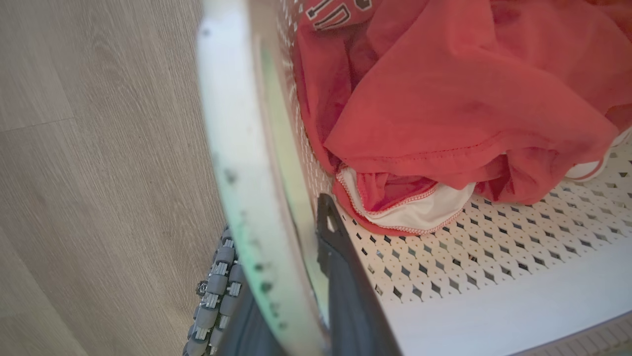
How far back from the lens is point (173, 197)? 15.5 inches
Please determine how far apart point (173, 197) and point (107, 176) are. 4.0 inches
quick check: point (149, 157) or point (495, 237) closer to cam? point (495, 237)
